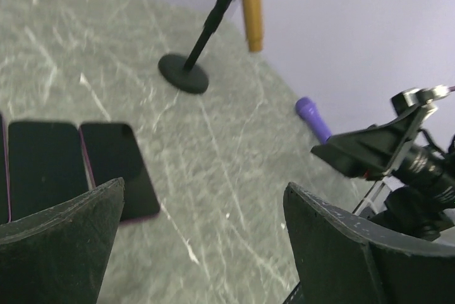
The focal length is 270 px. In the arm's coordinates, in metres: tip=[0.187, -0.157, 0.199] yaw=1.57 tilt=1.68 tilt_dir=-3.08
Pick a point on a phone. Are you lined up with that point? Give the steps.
Phone: at (111, 150)
Spot straight below the gripper: (111, 292)
Gap right in the picture ≈ -0.048 m
Gap up in the picture ≈ 0.159 m
Picture right, in the arm's axes = (cos(yaw), sin(yaw)) = (cos(1.57), sin(1.57)) = (0.001, 1.000)
Picture up, in the arm's axes = (-sin(yaw), cos(yaw)) = (-1.000, 0.001)
Move = gap right × picture right + gap up × picture up = -0.048 × (0.001, 1.000) + 0.159 × (-1.000, 0.001) = (-0.159, -0.048) m
Goal = tip + move = (0.187, -0.157) + (-0.159, -0.048) = (0.028, -0.205) m
Length of the move = √((-0.159)² + (-0.048)²) = 0.166 m
Lined up (within 0.02 m)? 0.166 ≥ 0.02, so no
